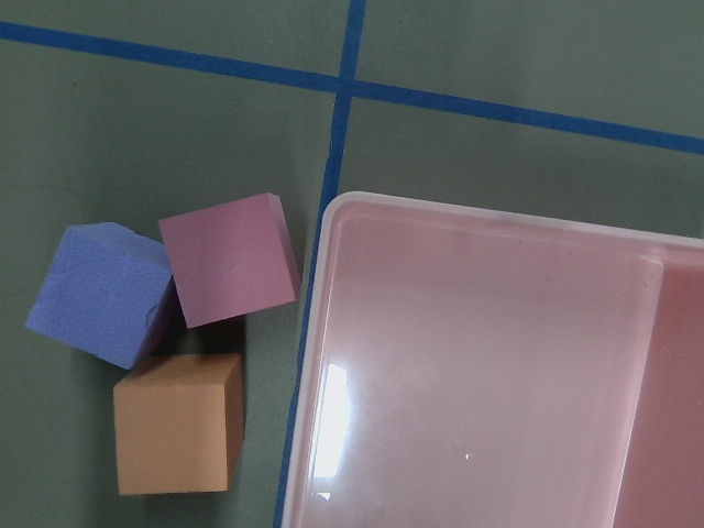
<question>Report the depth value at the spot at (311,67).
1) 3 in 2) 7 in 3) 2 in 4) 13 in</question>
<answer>4)</answer>
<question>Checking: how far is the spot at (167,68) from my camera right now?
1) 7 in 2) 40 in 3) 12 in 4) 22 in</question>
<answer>3)</answer>
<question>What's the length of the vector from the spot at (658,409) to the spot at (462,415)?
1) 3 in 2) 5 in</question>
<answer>2)</answer>
